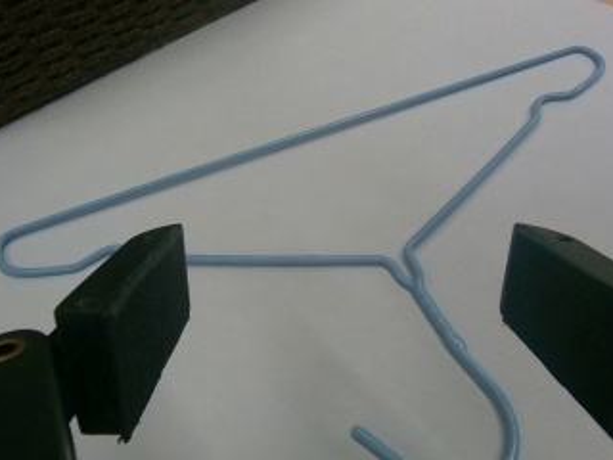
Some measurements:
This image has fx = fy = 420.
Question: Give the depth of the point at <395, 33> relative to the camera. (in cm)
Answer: Around 32.1 centimeters.

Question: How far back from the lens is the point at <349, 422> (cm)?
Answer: Around 16.3 centimeters.

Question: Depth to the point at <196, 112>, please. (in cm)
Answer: Around 28.7 centimeters.

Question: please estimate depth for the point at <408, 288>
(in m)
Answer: Around 0.194 meters.

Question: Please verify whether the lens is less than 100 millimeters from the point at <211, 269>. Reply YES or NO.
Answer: NO.

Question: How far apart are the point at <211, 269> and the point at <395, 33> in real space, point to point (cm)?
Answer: Around 23.5 centimeters.

